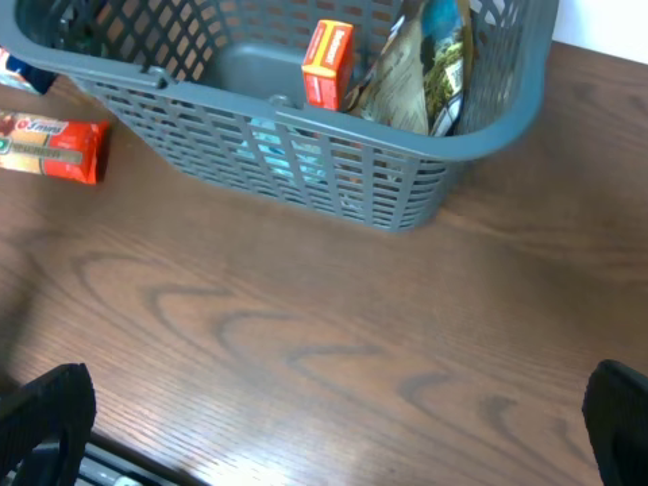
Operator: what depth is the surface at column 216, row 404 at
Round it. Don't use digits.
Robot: fifty-one centimetres
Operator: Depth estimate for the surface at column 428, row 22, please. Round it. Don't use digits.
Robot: forty-three centimetres
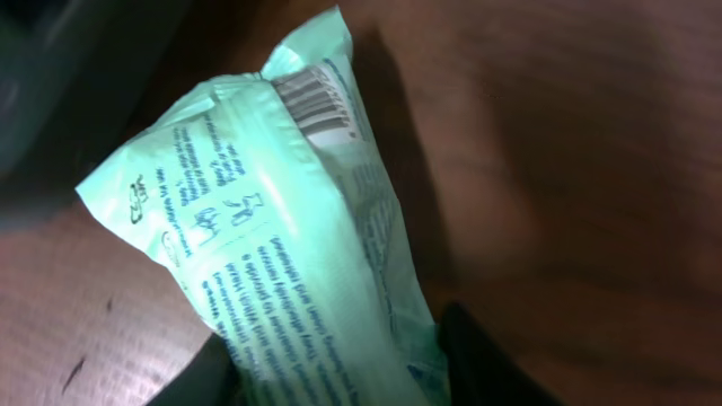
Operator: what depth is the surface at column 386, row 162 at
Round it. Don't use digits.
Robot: twelve centimetres
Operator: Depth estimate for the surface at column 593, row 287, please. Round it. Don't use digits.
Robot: eleven centimetres
